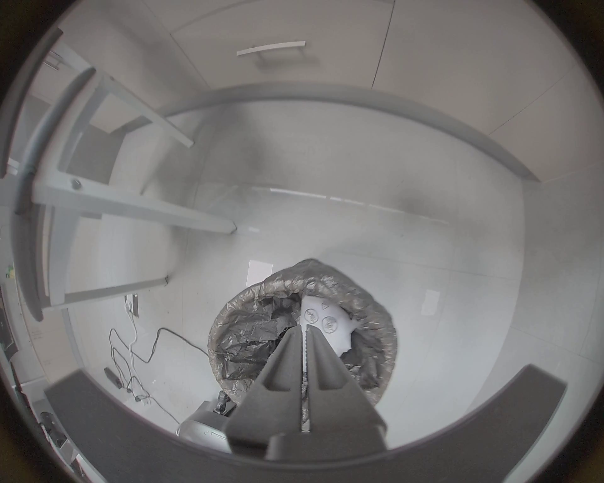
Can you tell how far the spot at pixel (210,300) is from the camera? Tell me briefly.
Somewhere near 43.5 centimetres.
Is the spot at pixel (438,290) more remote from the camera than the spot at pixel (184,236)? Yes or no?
No.
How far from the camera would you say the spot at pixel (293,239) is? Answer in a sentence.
Its depth is about 41.5 centimetres.
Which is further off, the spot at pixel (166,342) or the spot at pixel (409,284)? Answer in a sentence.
The spot at pixel (166,342) is the more distant one.
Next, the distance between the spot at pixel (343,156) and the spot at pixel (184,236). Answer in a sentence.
I'd say 53.1 centimetres.
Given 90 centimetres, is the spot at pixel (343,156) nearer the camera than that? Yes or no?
Yes.
